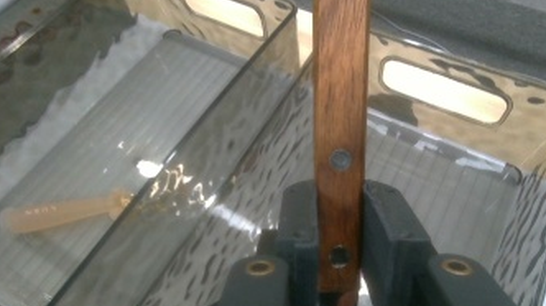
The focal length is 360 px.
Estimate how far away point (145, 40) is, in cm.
33.3
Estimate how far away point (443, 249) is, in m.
0.236
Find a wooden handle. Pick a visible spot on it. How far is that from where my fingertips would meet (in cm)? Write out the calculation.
Where the fingertips would meet: pixel (335, 207), depth: about 11.2 cm
Wooden handle: pixel (339, 181), depth: about 8.6 cm
Ahead = object depth - fingertip depth = 8.6 - 11.2 = -2.6 cm
Right of the fingertips: about -0.1 cm
Down from the fingertips: about -0.8 cm
Straight-line distance = sqrt(ahead^2 + right^2 + down^2) = sqrt((-2.6)^2 + (-0.1)^2 + (-0.8)^2) = 2.7 cm
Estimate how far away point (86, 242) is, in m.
0.251
